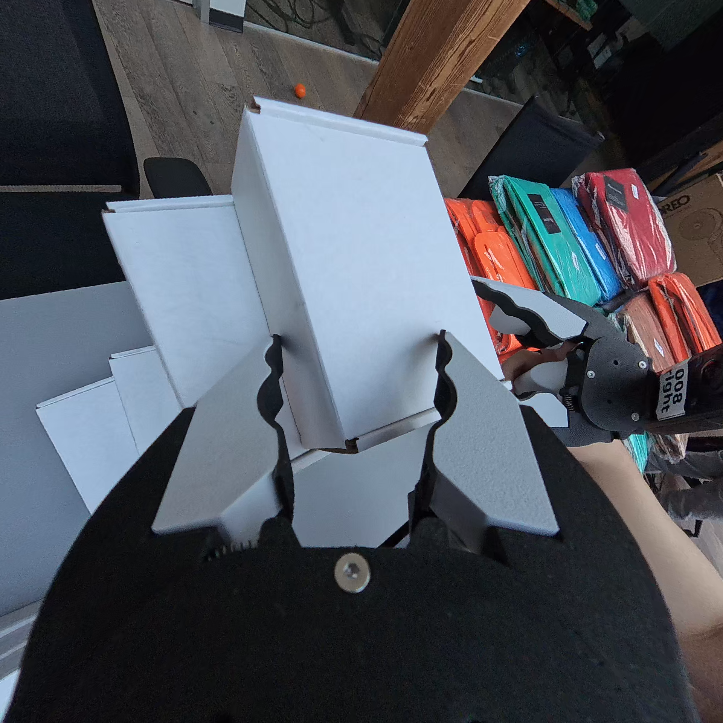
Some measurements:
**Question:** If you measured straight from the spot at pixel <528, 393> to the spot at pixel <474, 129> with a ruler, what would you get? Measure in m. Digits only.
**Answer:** 3.336

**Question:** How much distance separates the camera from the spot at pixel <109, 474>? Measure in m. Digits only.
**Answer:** 0.358

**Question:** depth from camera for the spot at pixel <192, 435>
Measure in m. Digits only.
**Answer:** 0.081

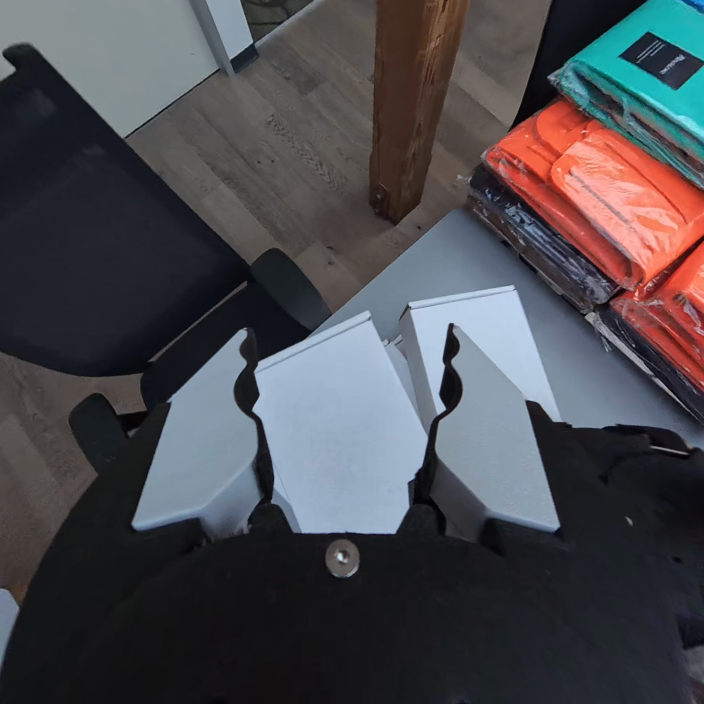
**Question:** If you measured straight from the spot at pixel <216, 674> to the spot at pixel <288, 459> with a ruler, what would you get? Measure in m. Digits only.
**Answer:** 0.172

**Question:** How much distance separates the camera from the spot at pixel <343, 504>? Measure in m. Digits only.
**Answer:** 0.199

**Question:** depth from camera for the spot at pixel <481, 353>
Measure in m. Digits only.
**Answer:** 0.109

